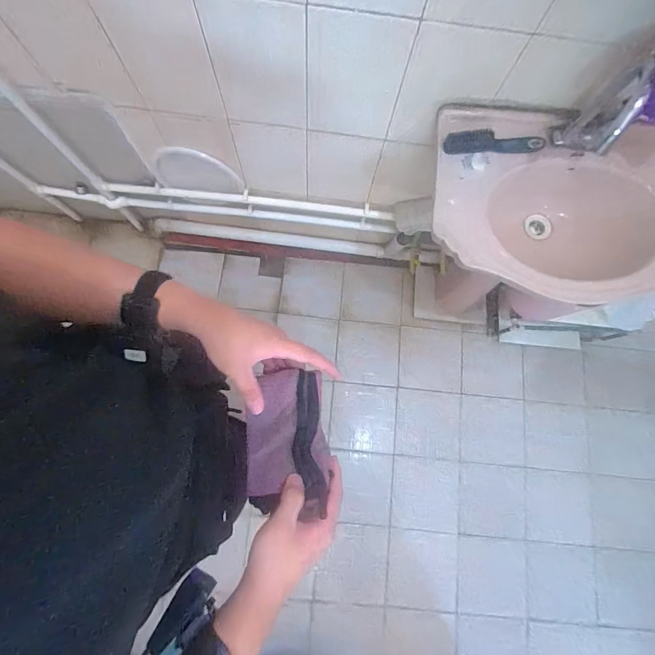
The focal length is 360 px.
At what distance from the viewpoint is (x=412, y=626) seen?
3.885 ft

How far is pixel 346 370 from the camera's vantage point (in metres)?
1.371

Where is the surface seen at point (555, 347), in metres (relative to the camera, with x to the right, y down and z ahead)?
(0.851, 0.076, 1.355)

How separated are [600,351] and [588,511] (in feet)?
1.967

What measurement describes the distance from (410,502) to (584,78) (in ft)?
4.076

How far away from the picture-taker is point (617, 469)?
1.309 m

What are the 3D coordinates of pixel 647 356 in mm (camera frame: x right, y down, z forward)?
(1205, 108, 1366)

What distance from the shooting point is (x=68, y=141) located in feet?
3.164

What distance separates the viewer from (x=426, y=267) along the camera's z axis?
1.398 m

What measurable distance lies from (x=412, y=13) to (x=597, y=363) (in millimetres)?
1420

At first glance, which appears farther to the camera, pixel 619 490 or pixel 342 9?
pixel 619 490

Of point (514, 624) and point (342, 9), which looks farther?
point (514, 624)

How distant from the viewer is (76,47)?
71.2 cm

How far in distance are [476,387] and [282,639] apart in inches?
42.27

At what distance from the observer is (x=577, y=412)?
1.329 metres

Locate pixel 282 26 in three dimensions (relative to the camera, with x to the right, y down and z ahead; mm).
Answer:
(-81, -543, 654)

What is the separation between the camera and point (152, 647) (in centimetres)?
33.9

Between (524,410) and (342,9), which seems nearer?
(342,9)

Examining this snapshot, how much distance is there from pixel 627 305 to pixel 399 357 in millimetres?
754

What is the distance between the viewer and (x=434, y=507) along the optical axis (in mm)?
1267

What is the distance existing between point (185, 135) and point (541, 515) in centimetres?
163.3
